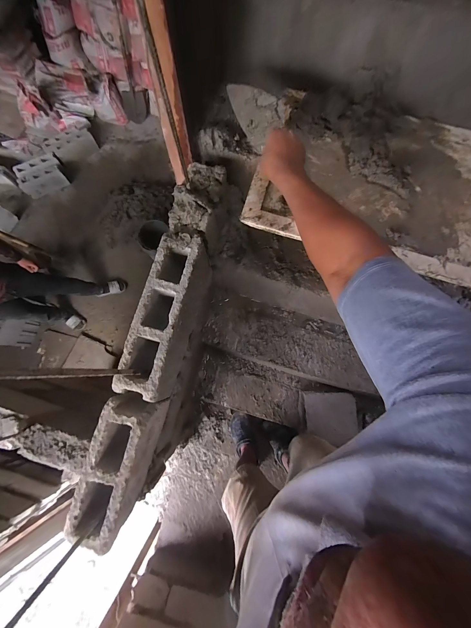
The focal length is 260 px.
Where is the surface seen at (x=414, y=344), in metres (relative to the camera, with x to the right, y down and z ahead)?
(0.154, 0.026, 0.222)

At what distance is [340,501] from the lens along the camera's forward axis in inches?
9.99

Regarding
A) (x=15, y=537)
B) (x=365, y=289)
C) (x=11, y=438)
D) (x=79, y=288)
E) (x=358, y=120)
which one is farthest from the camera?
(x=79, y=288)

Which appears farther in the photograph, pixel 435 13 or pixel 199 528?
pixel 199 528

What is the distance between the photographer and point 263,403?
115.5cm

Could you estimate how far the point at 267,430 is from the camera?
4.140 ft

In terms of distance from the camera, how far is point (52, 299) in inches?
94.54

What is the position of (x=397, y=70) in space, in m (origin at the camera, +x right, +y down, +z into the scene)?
(0.399, -0.599, 0.636)

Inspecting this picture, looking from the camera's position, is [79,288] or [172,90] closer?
[172,90]

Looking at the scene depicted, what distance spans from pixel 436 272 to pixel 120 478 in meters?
0.809

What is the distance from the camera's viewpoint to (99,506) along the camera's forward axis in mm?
534

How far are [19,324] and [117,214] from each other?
1.309 meters

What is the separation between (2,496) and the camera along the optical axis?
1.607 meters

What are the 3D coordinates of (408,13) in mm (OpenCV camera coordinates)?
(364, -632, 544)

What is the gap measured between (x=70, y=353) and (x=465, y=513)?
109.29 inches

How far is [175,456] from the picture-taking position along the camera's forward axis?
6.270ft

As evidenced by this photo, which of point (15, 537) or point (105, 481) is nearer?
point (105, 481)

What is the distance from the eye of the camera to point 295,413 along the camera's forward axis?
45.19 inches

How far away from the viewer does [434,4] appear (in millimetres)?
528

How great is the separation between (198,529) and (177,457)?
0.461 metres

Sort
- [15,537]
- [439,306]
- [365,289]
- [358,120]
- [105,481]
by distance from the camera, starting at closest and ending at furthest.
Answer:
1. [439,306]
2. [365,289]
3. [105,481]
4. [358,120]
5. [15,537]

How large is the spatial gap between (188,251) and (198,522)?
1760 millimetres

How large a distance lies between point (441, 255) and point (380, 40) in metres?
0.510
